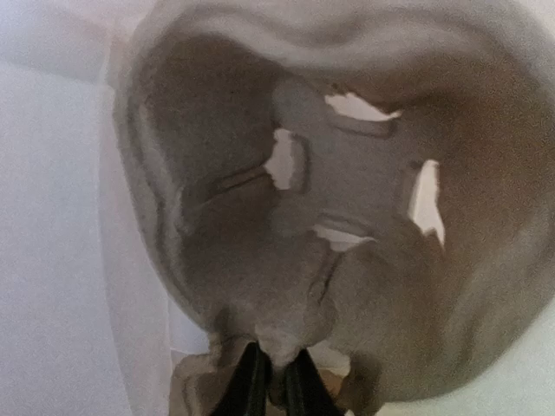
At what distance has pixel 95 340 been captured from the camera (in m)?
0.16

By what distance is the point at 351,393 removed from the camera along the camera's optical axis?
0.265 feet

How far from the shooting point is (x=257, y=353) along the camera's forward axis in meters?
0.08

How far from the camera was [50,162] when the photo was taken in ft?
0.47

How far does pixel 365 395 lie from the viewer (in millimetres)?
78

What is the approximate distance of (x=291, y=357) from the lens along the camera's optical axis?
78 millimetres

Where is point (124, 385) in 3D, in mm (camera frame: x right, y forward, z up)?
(-109, 168, -132)

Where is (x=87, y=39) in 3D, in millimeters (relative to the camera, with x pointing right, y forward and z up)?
(-108, 128, 95)

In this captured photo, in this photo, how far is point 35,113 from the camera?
5.46 inches

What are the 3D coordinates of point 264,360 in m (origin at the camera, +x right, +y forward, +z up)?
(-0.003, 0.080, -0.047)

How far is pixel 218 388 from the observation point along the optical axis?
93 millimetres

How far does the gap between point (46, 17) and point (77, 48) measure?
48 mm

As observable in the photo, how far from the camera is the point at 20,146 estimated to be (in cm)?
14.0
